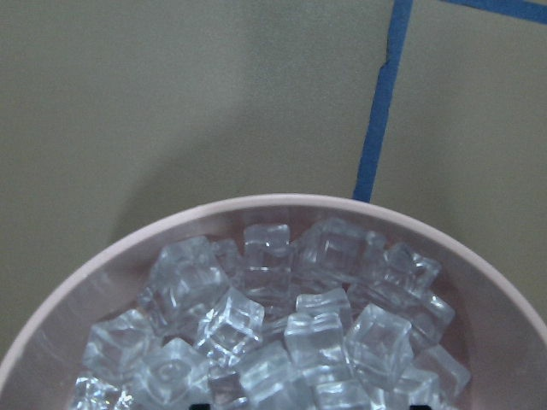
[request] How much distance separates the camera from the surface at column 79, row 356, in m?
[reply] 0.16 m.
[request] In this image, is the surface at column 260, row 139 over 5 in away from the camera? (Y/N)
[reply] Y.
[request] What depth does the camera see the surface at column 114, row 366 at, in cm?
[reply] 16 cm.
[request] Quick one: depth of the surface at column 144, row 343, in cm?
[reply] 17 cm.
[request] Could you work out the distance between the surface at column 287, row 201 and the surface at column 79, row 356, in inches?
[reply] 4 in.
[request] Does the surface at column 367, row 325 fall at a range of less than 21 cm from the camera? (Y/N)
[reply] Y.
